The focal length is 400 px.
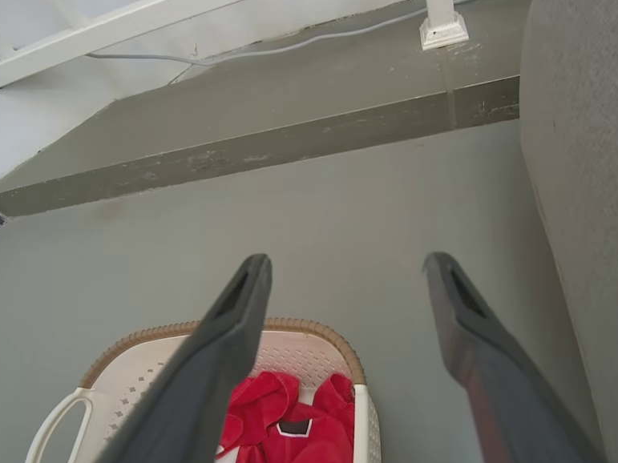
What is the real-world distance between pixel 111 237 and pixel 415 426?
2.007 ft

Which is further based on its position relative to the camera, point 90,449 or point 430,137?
point 430,137

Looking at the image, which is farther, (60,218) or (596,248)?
(60,218)

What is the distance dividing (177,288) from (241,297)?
1.780ft

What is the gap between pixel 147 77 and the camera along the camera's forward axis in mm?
899

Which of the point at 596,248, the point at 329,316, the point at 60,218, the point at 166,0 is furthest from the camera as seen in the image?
the point at 60,218

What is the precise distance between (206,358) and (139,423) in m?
0.016

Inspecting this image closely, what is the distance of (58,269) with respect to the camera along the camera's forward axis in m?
0.734

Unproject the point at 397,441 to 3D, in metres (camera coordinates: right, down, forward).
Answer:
(0.085, 0.200, 0.364)

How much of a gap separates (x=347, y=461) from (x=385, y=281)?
0.689ft

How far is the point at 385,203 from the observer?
0.546 metres

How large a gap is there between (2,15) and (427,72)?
77.1 cm

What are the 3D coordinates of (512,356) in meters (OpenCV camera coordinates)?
(0.038, 0.023, 0.070)

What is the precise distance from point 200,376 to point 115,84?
1.000 metres

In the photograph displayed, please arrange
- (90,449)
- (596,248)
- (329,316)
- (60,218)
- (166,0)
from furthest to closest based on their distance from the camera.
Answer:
(60,218)
(166,0)
(329,316)
(90,449)
(596,248)

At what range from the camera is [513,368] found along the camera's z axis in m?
0.067

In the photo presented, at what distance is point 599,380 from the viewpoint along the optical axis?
8.60 inches

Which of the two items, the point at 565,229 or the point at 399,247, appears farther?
the point at 399,247

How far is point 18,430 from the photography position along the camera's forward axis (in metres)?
0.548

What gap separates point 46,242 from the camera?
0.799m

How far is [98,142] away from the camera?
0.822 metres

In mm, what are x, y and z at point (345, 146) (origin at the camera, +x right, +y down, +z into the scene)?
(59, -137, 629)

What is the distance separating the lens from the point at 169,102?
2.679 feet
